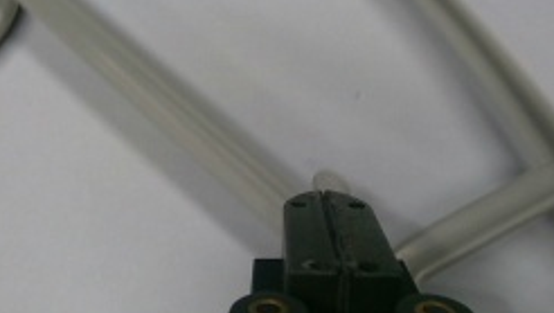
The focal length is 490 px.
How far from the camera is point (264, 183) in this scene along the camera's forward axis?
13.4 centimetres

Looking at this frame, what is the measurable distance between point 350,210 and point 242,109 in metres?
0.065

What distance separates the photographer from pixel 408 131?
0.141 m

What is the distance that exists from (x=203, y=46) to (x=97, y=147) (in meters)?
0.045

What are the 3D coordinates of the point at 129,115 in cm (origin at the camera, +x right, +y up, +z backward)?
(-4.4, 1.2, -14.7)

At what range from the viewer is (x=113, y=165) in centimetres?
14.1

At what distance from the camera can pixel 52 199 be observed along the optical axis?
5.42 inches

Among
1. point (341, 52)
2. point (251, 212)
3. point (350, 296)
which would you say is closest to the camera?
point (350, 296)

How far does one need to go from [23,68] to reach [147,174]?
2.26 inches

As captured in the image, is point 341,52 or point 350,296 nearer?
point 350,296

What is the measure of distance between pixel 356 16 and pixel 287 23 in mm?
22

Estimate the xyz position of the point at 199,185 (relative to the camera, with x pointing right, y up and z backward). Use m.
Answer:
(-0.022, -0.008, -0.137)

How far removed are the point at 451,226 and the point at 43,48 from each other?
13.4 cm

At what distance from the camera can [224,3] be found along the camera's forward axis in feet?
0.537

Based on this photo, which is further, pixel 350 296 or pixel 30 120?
pixel 30 120

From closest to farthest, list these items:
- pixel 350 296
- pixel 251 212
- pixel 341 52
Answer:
pixel 350 296 < pixel 251 212 < pixel 341 52

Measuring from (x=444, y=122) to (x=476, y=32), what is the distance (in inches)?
1.32

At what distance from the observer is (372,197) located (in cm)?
13.3

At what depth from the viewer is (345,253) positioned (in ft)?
0.250

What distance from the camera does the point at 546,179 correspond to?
12.4 centimetres

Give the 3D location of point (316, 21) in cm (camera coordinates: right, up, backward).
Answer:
(1.2, 4.3, -15.9)

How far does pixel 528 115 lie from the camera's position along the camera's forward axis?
0.140m
